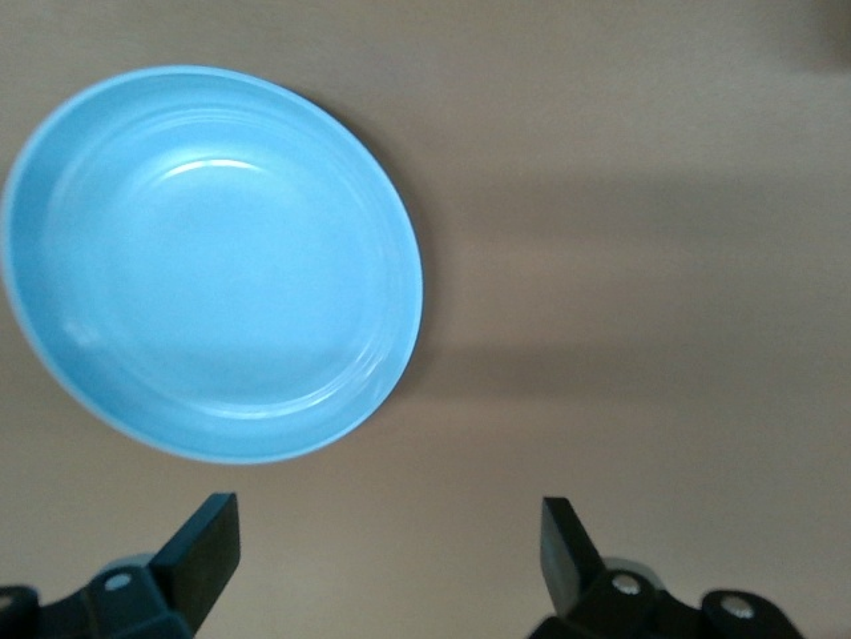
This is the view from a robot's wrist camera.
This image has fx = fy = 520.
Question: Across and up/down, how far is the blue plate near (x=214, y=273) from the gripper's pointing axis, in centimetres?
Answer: left: 9.8 and up: 7.2

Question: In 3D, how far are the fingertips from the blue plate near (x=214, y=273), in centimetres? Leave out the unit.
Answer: 16.3

